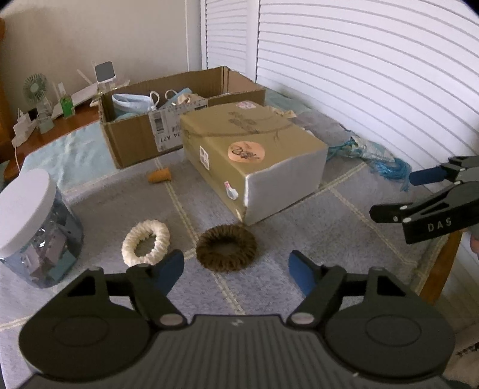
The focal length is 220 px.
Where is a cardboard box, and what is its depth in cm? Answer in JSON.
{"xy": [260, 162], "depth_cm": 16.4}
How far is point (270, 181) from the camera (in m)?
0.169
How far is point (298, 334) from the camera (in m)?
0.051
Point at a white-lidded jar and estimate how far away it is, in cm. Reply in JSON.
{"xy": [47, 226], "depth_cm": 13.0}
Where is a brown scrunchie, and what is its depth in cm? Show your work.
Position in the image: (210, 258)
Endpoints: (195, 249), (256, 247)
Apparent span = sqrt((256 - 195)**2 + (249 - 247)**2) = 61 px
Real span ~ 4.7 cm
Distance from the camera = focal length * real span / apparent span = 220 * 4.7 / 61 = 17.0 cm
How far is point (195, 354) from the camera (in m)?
0.044
